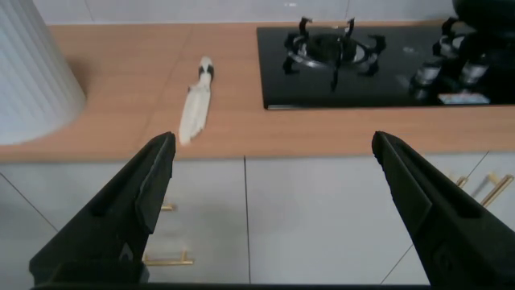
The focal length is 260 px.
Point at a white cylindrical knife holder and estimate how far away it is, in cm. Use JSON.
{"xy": [30, 74], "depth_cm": 35.2}
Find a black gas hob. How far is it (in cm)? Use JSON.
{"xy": [363, 55], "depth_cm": 59.9}
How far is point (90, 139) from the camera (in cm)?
40.4
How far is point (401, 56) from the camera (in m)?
0.618
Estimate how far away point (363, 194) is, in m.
0.498
